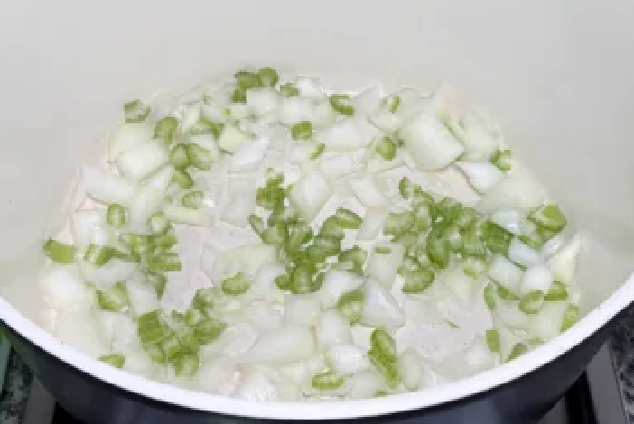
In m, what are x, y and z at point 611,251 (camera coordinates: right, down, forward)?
(0.20, 0.03, 0.67)

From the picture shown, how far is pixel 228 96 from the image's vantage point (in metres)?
0.81

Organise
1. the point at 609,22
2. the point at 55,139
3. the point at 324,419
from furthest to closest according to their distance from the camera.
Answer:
the point at 55,139 → the point at 609,22 → the point at 324,419

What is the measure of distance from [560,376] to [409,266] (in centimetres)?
26

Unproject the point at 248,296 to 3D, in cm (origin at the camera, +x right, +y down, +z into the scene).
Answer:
(-5, 6, 71)

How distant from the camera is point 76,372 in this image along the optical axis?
434 millimetres

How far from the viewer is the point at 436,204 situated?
753 millimetres

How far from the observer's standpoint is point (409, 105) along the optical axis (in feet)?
2.62

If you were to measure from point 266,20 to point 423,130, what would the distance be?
0.16m

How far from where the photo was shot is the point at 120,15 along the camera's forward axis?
0.73 meters

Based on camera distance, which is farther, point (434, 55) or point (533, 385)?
point (434, 55)

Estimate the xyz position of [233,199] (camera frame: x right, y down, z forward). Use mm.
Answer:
(-67, -10, 770)

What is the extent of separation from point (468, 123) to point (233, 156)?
0.64 ft

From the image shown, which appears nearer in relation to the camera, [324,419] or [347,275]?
[324,419]

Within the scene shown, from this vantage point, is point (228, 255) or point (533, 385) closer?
point (533, 385)

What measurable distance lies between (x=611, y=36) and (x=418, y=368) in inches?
10.1

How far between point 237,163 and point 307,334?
18 cm

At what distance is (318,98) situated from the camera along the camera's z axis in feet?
2.66

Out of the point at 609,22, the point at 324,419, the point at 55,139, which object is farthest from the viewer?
the point at 55,139

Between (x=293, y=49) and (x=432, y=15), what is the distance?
0.12m

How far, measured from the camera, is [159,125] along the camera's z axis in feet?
2.58

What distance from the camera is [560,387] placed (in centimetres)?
50

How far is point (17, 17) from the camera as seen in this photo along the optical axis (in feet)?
2.10
